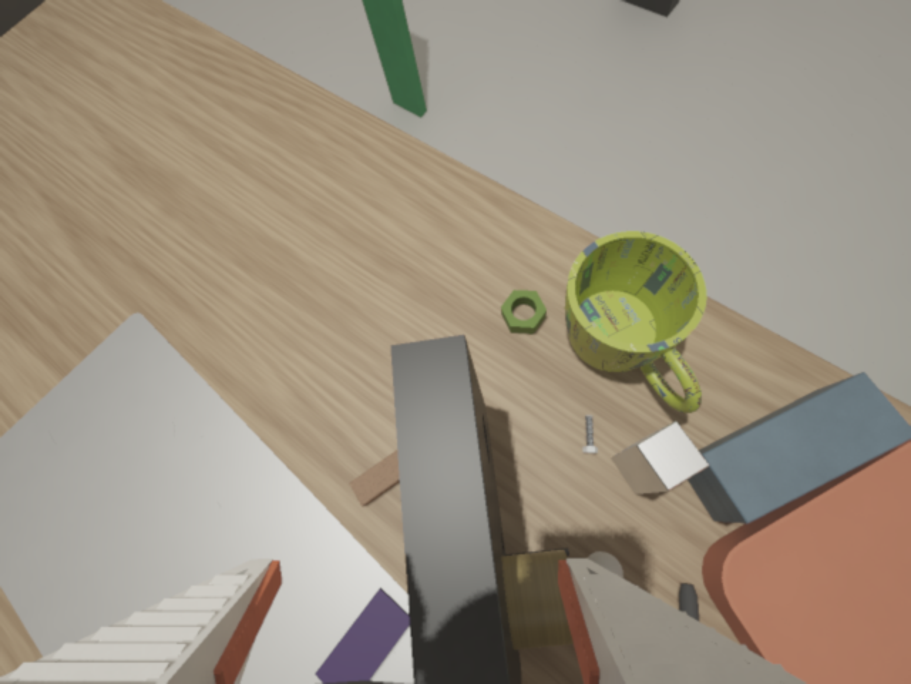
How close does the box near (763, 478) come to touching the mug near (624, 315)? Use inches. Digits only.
1

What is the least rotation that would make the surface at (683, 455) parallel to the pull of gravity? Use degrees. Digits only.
90

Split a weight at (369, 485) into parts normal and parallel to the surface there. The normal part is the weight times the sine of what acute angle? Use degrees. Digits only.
90

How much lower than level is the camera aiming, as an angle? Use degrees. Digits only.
70

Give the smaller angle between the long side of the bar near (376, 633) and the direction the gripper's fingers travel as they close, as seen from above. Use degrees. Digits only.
51

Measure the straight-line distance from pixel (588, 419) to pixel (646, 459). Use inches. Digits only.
3

